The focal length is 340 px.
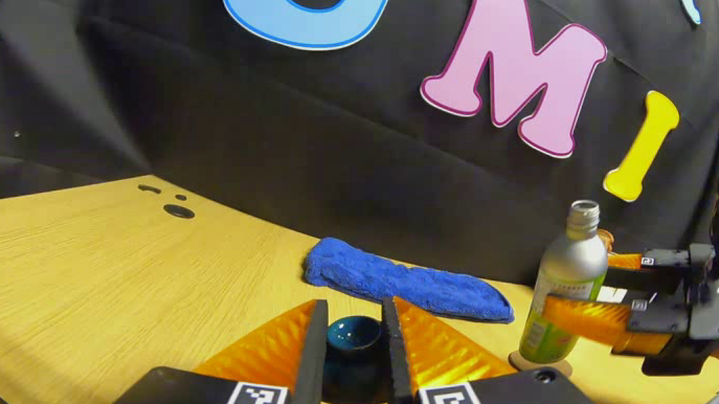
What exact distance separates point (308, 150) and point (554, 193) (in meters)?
0.54

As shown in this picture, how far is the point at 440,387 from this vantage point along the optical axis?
7.6cm

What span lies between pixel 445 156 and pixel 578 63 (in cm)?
39.8

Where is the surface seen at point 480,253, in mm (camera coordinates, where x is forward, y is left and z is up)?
(710, -265, -137)

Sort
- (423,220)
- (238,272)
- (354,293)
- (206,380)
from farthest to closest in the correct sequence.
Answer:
(423,220) > (354,293) > (238,272) > (206,380)

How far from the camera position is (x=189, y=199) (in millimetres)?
639

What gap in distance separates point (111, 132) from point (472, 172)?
0.75 meters

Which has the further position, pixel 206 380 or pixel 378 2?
pixel 378 2

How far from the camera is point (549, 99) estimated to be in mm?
587

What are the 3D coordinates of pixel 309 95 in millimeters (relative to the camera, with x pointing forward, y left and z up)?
(567, 90, 211)

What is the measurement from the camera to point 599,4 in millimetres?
529

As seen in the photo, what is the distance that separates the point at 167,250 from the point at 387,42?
522 mm

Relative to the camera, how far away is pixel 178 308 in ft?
0.91

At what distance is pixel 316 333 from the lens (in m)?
0.12

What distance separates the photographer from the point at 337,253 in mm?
564

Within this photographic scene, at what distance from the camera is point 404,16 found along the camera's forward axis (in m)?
0.53

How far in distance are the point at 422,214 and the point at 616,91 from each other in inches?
22.88

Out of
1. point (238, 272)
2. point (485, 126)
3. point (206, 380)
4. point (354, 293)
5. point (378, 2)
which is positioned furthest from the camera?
point (485, 126)

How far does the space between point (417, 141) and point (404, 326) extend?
0.52 metres

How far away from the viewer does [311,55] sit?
21.25 inches

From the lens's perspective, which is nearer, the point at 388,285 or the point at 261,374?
the point at 261,374

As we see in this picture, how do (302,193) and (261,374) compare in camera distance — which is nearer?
(261,374)

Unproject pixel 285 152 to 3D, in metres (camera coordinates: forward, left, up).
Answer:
(0.607, 0.137, 0.101)
